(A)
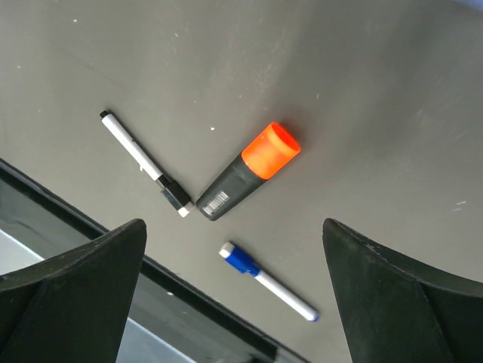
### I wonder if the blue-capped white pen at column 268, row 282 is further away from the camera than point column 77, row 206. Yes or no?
no

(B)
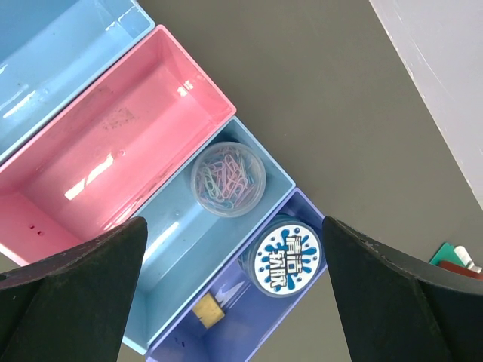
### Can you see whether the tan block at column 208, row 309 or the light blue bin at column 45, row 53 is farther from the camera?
the tan block

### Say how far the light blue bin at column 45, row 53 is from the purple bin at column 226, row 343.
28.6cm

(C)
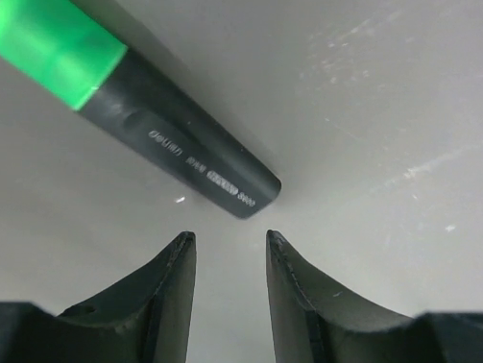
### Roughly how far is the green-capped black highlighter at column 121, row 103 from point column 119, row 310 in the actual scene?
6.2cm

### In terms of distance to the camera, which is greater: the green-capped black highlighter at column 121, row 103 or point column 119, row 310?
the green-capped black highlighter at column 121, row 103

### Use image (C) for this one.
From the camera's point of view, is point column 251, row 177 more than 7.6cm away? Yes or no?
yes

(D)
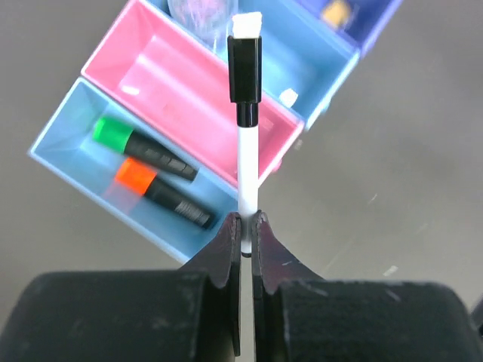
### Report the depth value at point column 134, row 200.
28.1cm

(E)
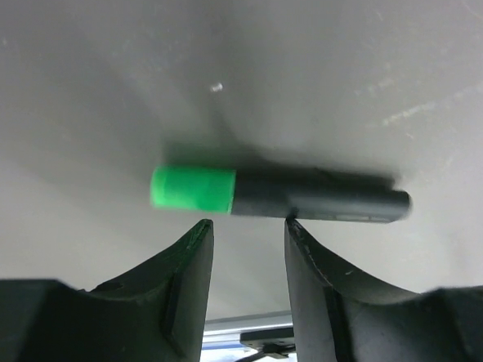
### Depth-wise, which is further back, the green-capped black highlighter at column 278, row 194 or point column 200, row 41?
the green-capped black highlighter at column 278, row 194

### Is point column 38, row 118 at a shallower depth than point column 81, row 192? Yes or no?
yes

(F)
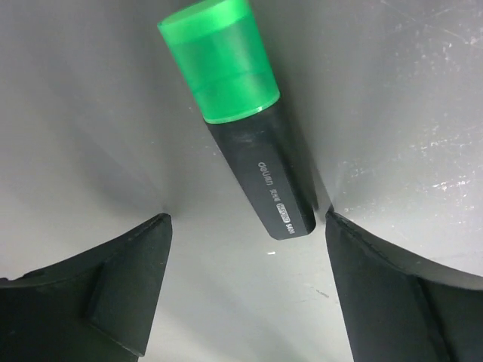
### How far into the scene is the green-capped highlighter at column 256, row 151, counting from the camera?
10.2cm

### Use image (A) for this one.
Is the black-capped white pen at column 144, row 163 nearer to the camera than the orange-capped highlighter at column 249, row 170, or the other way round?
the orange-capped highlighter

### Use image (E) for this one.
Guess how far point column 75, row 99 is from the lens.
11.5cm

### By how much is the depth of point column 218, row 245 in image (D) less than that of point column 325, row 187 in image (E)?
3.5cm

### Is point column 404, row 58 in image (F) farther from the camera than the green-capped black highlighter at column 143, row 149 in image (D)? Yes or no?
no

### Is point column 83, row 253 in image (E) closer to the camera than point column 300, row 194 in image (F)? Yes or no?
no

